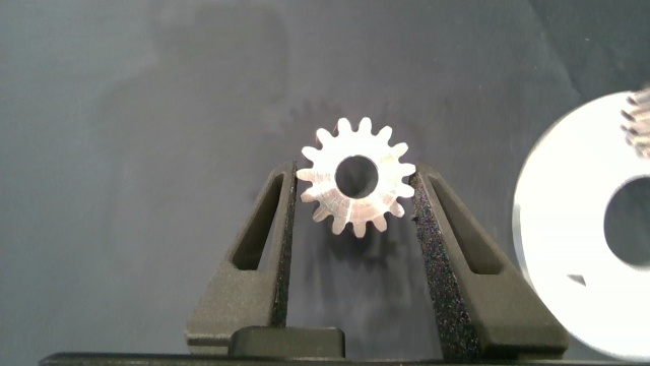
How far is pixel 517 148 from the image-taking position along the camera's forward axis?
0.571ft

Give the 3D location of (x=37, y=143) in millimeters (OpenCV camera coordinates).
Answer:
(-141, -19, 159)

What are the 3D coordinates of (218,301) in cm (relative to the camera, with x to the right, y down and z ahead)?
(-2.2, 2.5, 6.9)

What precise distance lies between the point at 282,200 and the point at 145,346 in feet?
0.405

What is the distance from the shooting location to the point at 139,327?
161mm

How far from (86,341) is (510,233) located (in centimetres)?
22.1

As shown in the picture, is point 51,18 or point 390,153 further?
point 51,18

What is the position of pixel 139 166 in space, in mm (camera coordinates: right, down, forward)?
(-92, -8, 162)

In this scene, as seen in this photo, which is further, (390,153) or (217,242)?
(217,242)

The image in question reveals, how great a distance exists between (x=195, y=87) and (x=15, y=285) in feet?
0.422

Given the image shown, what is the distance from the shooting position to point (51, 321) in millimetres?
158

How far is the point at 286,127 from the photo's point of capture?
16.7 cm

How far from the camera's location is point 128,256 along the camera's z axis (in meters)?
0.161

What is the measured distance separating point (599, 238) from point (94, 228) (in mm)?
255

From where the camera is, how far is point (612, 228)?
176mm

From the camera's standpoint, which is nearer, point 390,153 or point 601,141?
point 390,153

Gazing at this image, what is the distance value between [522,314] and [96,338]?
0.185m

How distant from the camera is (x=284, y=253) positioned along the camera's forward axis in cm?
8.7

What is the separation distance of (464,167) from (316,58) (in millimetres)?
95

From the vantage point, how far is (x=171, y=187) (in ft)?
0.535

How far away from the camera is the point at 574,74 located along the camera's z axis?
0.177m
